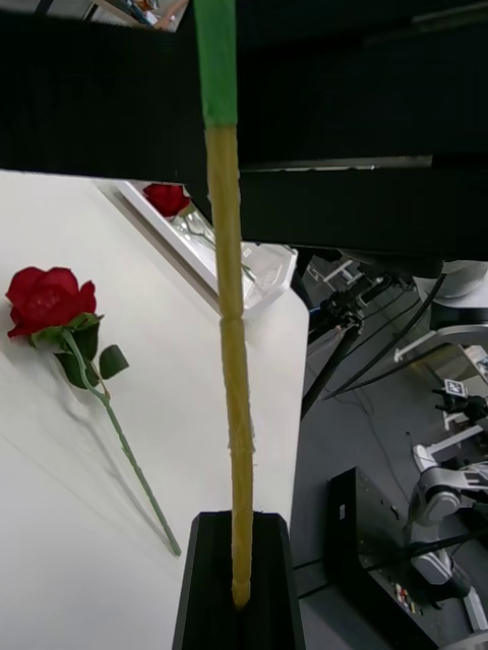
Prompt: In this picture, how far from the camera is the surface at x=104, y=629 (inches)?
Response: 11.8 inches.

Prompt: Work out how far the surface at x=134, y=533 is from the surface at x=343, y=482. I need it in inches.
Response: 77.6 inches.

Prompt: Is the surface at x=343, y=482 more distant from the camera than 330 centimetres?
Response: No.

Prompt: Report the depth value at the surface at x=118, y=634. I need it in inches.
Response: 12.0 inches.

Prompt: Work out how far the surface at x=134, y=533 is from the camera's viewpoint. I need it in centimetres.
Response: 36.2 centimetres.

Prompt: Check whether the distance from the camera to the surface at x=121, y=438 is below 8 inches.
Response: No.

